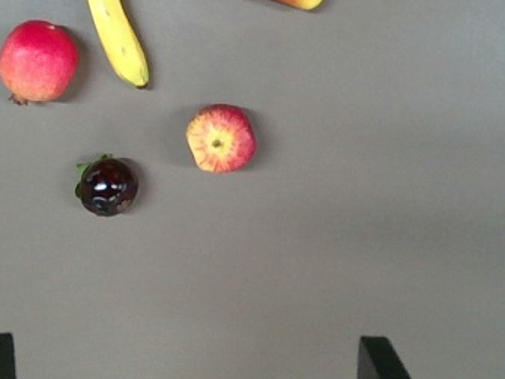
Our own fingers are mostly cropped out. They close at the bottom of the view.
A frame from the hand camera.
(1) Does reaching the small dark fruit seen at (105, 188) mean moving the hand left or right?
Solution: left
(2) Where do I need to move, side to side and up and down, to be pointing at the small round red-yellow apple seen at (220, 133)? Roughly is fine. Spell it out.
Solution: one centimetre to the right / four centimetres up
(3) What distance along the pointing axis separates the jaws from the small dark fruit seen at (105, 188)? Roughly is fine. Spell it out.
Solution: forty-two centimetres
